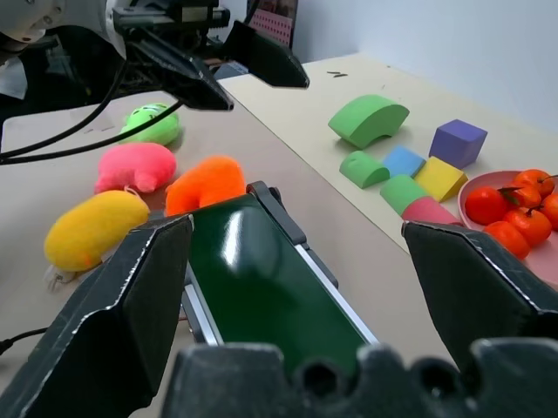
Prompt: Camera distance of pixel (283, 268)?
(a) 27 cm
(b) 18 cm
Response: a

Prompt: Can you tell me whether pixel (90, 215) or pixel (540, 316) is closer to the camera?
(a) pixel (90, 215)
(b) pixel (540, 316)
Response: b

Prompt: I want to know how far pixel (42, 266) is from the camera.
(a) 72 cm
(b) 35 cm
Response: b

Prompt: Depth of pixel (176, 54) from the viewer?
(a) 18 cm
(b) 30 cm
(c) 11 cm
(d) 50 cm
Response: a

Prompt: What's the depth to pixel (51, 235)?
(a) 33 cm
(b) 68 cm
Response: a

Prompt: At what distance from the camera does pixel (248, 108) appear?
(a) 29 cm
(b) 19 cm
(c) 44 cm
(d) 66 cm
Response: d

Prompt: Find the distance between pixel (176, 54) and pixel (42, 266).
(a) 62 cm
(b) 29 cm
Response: b

